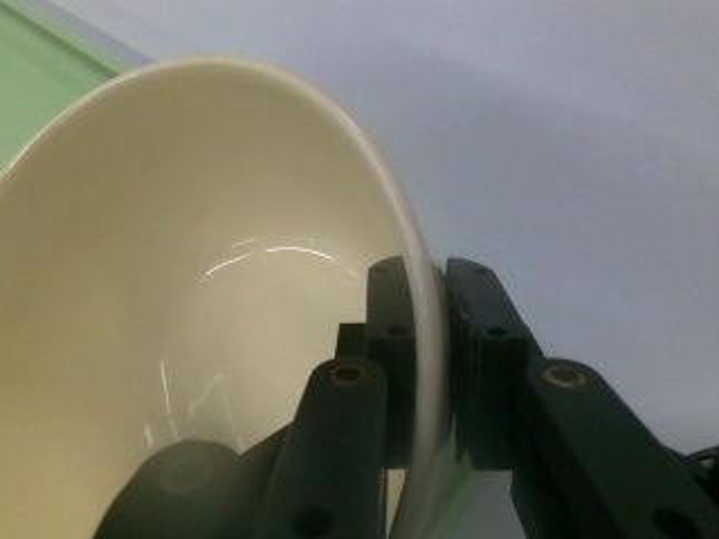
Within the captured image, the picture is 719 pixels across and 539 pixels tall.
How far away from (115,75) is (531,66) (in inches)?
6.15

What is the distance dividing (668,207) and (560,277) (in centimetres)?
3.3

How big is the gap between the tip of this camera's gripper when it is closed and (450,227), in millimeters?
37

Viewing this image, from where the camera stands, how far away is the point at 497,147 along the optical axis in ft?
0.468

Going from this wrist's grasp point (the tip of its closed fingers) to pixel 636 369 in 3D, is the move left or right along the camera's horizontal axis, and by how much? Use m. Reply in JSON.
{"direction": "right", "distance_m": 0.054}

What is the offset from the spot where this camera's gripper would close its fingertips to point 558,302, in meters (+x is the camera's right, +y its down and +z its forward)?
(0.038, 0.002, 0.015)

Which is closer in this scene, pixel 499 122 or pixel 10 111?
pixel 499 122

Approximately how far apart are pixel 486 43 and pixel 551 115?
33 mm

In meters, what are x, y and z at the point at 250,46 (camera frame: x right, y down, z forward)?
(-0.041, -0.085, 0.186)

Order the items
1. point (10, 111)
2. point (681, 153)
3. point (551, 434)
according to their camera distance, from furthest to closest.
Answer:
point (10, 111) → point (681, 153) → point (551, 434)

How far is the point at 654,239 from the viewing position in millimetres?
122

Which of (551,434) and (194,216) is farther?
(194,216)

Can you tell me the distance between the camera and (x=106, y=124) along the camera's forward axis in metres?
0.124

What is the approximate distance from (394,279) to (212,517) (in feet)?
0.162

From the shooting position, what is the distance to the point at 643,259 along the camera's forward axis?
0.399 feet

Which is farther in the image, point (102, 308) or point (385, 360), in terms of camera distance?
point (102, 308)

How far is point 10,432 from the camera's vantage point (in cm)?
13.8

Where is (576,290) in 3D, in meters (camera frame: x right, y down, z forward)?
(0.057, 0.006, 0.126)

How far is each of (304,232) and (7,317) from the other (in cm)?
8.9

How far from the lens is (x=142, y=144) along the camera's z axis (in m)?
0.129

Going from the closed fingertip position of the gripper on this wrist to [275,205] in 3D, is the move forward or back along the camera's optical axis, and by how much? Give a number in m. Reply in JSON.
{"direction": "forward", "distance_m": 0.024}

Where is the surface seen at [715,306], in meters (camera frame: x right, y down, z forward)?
(0.086, 0.009, 0.114)

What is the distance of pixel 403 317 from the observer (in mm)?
79

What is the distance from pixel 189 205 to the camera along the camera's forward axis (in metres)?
0.145

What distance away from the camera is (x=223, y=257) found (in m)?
0.153

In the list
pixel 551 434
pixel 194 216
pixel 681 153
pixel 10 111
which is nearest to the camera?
pixel 551 434

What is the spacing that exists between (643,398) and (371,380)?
84 millimetres
